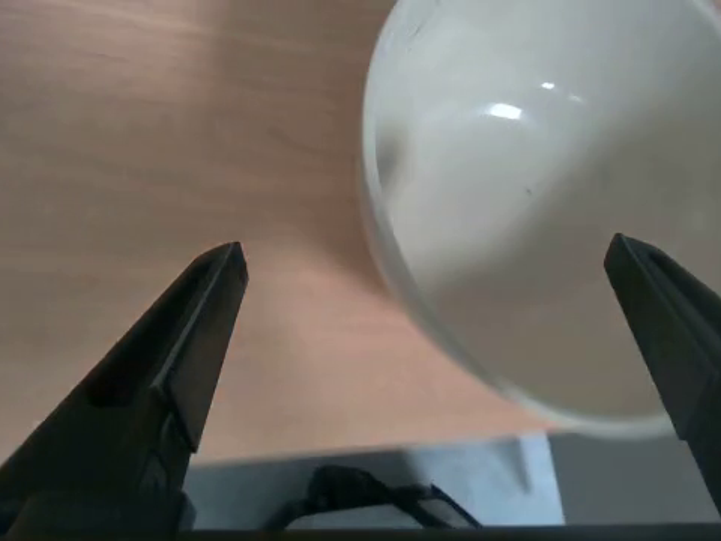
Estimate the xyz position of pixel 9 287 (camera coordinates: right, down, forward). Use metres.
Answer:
(-0.105, 0.005, 0.152)

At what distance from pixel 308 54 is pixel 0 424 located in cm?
15.6

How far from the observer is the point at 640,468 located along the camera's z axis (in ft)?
2.28

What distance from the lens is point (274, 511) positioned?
0.88 metres

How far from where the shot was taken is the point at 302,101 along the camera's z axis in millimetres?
180

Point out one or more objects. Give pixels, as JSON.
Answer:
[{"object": "deep bowl", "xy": [573, 226]}]

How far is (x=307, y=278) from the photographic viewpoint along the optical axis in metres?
0.18

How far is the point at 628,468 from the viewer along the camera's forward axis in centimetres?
71.7

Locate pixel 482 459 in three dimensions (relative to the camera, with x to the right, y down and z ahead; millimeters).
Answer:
(254, 392, 992)

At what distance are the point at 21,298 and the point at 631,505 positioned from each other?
2.810 ft

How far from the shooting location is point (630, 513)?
731 millimetres

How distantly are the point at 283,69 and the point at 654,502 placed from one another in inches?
31.36

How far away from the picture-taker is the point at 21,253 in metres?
0.15

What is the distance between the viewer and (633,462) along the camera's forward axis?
2.316 feet
